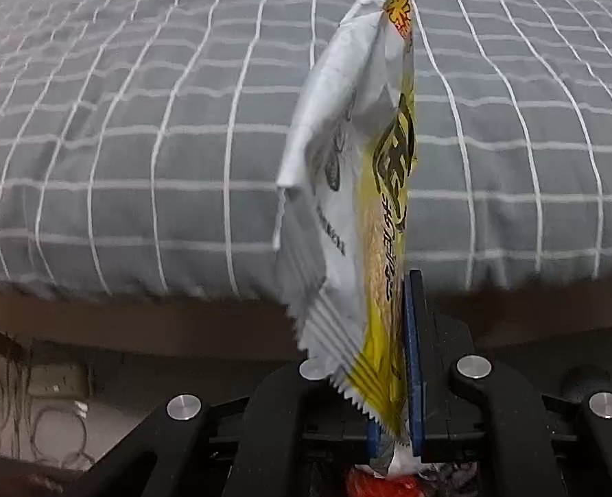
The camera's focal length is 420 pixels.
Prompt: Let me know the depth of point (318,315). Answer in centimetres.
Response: around 6.6 cm

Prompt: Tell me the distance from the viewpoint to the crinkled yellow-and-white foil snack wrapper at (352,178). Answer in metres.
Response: around 0.075 m

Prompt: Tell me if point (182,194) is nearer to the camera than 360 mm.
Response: yep

